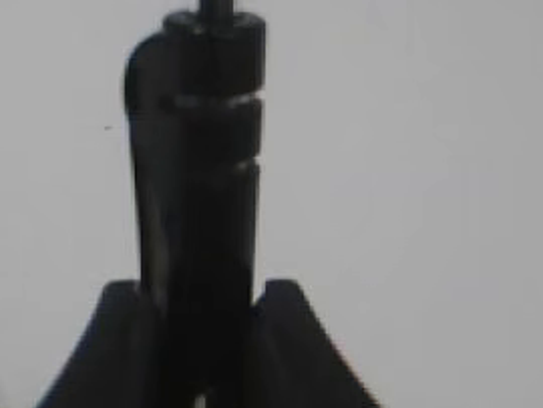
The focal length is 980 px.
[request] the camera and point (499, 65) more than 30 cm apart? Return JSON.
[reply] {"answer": true}
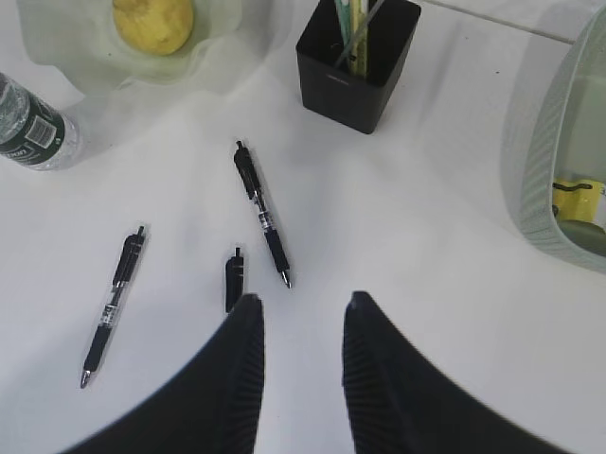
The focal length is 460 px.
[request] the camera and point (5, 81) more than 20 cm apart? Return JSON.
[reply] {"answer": true}
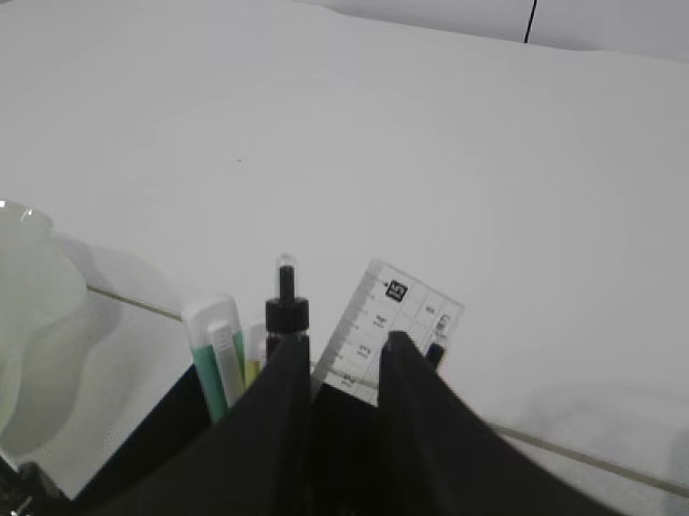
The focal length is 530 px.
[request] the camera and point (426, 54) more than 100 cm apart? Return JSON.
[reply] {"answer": false}
